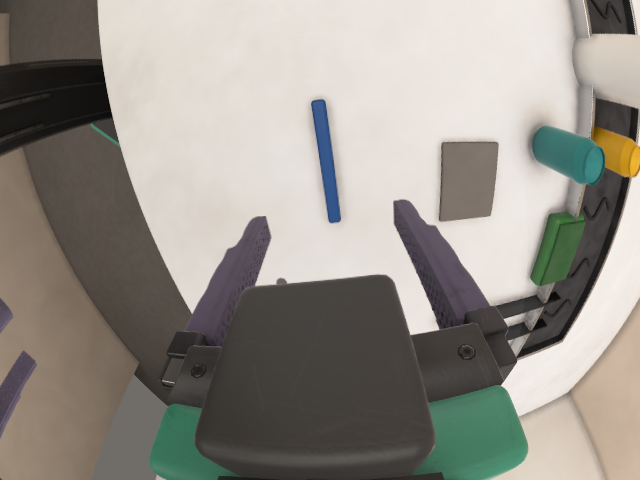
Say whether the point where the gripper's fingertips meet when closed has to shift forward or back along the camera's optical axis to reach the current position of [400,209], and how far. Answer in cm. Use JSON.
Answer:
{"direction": "back", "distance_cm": 2.1}

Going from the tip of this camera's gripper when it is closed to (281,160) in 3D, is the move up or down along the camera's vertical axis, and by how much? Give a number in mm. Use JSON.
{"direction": "up", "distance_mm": 73}

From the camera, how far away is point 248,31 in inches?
7.96

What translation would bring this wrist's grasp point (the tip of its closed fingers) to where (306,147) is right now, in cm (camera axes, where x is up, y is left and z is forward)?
(8.5, 2.1, 10.0)

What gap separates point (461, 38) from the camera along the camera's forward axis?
0.647 ft

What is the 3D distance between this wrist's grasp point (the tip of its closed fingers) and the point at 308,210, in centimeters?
14.0

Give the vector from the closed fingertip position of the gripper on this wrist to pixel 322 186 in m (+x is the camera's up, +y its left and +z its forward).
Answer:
(0.046, 0.004, 0.122)

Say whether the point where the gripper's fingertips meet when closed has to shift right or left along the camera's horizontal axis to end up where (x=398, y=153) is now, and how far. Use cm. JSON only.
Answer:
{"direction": "right", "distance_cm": 7.9}

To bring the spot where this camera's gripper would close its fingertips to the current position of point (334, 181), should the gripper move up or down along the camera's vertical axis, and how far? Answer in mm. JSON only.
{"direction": "up", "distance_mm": 50}

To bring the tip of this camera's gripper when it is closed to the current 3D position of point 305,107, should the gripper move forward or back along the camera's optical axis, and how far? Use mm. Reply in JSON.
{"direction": "forward", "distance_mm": 78}

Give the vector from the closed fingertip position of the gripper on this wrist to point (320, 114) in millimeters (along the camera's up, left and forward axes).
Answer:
(112, 6, 75)

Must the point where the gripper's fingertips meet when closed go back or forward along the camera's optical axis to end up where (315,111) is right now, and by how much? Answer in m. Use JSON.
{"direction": "forward", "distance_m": 0.073}

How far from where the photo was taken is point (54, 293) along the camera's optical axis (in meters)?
1.119

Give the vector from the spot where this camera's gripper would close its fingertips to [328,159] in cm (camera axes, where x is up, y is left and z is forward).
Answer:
(7.1, -0.2, 9.9)

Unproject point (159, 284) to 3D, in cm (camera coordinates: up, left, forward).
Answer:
(-26.1, 94.2, 134.1)

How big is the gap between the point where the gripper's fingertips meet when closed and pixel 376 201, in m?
0.146

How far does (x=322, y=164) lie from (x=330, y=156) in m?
0.012

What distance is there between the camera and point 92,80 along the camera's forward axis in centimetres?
40.8

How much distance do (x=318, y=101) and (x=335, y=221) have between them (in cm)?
13.5
